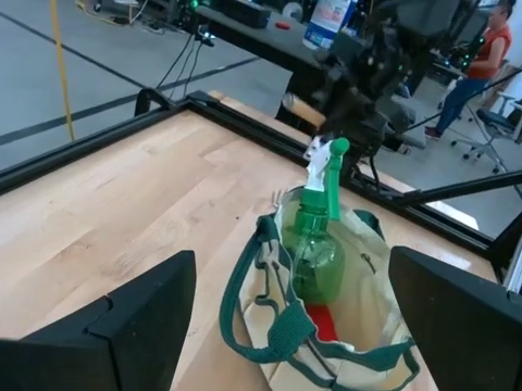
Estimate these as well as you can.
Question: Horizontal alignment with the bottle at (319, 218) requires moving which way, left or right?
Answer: right

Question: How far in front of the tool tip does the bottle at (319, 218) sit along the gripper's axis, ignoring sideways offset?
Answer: 23.3 cm

